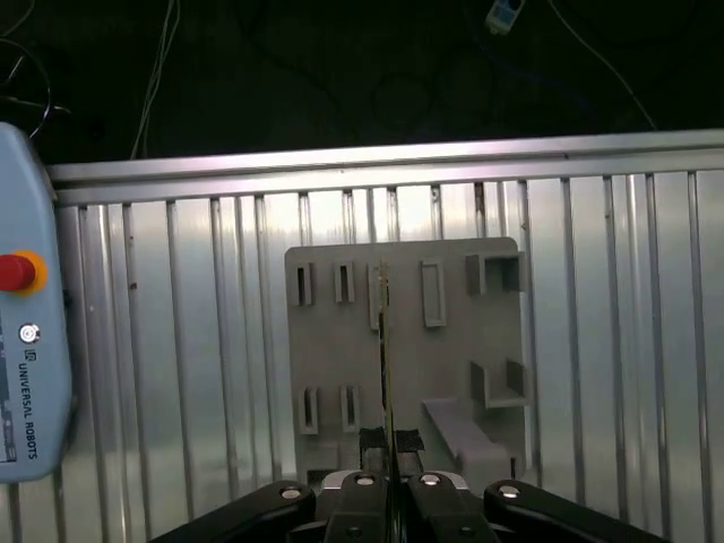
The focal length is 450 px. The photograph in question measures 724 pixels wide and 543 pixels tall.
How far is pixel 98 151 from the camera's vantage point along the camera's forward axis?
47.79 inches

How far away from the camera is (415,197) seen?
40.5cm

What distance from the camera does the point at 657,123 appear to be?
1.249 meters

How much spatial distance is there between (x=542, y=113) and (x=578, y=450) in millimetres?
1077

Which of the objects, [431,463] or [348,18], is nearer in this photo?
[431,463]

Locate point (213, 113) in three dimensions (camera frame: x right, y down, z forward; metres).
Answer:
(-0.409, -0.450, 1.226)

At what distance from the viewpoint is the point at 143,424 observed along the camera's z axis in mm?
403

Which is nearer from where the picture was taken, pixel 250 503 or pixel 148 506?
pixel 250 503

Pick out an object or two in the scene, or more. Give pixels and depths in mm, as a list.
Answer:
- ribbed metal tabletop (171,375): 402 mm
- single red button (13,273): 339 mm

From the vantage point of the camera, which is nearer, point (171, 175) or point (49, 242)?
point (49, 242)

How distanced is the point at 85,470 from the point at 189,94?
109.0cm

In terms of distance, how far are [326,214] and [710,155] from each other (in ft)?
1.176

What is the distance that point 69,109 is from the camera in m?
1.206

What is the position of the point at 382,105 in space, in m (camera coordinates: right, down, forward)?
(0.058, -0.473, 1.232)

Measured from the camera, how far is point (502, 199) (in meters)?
0.408

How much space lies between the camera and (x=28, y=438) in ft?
1.192

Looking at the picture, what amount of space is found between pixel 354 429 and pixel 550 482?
19.3 centimetres

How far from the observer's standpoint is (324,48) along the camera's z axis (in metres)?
1.226
